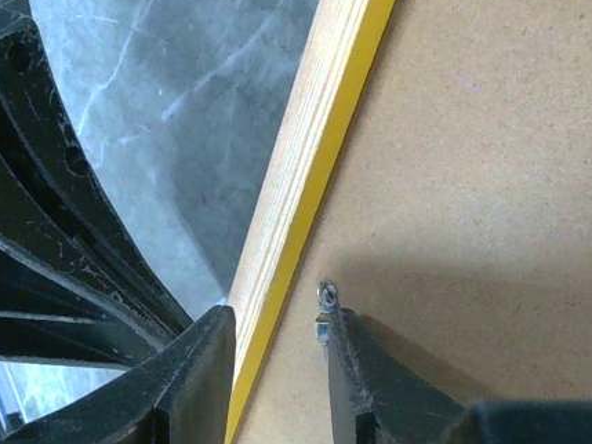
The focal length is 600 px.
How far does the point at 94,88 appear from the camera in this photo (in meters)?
0.299

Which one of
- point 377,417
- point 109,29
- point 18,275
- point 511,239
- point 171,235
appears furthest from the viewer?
point 109,29

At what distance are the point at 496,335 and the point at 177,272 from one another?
158 mm

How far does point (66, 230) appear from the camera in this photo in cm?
17.8

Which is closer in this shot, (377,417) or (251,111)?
(377,417)

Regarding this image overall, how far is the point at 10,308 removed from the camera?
0.614 ft

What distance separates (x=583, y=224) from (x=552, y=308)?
0.017m

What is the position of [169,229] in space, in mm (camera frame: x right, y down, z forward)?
(-53, 3, 252)

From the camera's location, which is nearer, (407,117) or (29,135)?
(407,117)

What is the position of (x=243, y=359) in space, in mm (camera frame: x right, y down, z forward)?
(-16, 43, 185)

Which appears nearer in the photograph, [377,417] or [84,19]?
[377,417]

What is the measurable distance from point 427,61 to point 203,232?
125 millimetres

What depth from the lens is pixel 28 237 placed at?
16.4 cm

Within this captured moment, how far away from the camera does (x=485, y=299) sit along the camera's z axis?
0.124 metres

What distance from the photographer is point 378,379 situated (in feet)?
0.302

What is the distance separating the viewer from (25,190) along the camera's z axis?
0.166 meters

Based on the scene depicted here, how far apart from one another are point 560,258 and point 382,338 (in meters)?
0.052

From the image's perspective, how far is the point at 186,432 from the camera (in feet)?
0.297

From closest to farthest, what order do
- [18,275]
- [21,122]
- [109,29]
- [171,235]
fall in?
[21,122], [18,275], [171,235], [109,29]

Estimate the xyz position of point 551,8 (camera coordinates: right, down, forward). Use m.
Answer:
(0.045, -0.038, 0.106)

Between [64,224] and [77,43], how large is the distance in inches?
6.60

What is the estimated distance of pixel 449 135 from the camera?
0.415 feet

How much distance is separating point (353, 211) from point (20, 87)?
95 mm
